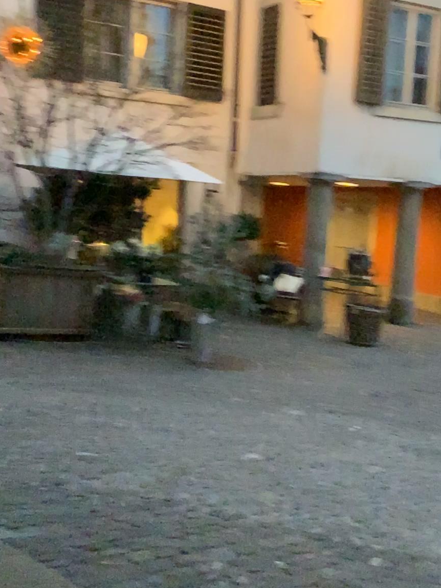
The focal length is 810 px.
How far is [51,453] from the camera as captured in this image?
476cm

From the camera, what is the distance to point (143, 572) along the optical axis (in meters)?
3.39

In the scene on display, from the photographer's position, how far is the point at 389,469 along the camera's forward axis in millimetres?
4852

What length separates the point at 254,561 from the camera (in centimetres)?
354

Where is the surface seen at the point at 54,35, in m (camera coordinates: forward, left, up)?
(3.72, 0.75, 1.17)

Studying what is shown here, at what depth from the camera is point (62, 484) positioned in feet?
14.0

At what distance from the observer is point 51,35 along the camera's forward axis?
12.2ft

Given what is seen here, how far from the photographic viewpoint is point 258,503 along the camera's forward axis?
4184mm

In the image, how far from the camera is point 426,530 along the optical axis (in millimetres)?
3918

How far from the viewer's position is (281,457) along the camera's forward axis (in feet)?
16.4
